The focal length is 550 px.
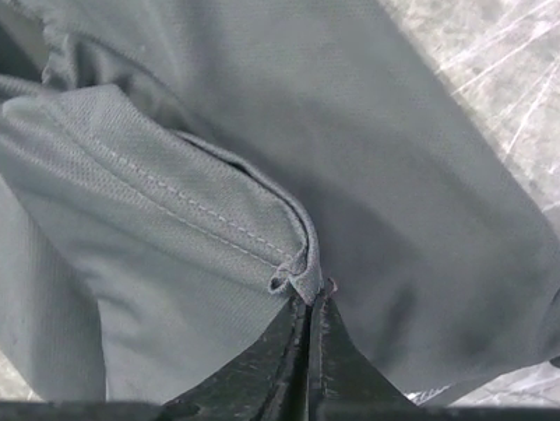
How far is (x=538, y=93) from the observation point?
0.603 ft

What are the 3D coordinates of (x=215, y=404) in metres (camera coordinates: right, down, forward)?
(-0.009, 0.027, 0.077)

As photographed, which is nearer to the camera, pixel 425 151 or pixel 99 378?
pixel 425 151

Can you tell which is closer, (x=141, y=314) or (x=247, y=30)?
(x=247, y=30)

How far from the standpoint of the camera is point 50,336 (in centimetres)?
24.2

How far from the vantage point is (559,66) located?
7.10 inches

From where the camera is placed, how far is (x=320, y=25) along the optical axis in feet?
0.637

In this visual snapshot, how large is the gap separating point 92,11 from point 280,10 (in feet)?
0.227

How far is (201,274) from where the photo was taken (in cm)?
20.6

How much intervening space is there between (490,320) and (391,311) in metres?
0.036

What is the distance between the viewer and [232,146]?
209mm

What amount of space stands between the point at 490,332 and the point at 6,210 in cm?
19.7

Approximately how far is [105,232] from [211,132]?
2.21 inches

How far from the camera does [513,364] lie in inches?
7.12

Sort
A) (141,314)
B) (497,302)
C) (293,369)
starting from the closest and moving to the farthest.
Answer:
(293,369) → (497,302) → (141,314)

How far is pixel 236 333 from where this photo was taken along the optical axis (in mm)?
209

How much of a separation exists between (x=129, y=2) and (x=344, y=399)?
17.5cm

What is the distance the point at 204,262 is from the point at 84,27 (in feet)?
0.316

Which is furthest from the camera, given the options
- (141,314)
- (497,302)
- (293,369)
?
(141,314)

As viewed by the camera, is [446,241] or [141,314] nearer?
[446,241]

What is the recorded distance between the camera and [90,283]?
0.229m

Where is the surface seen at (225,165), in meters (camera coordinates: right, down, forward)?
(-0.018, -0.015, 0.194)

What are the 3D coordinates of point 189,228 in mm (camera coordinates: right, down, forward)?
(-32, 7, 199)
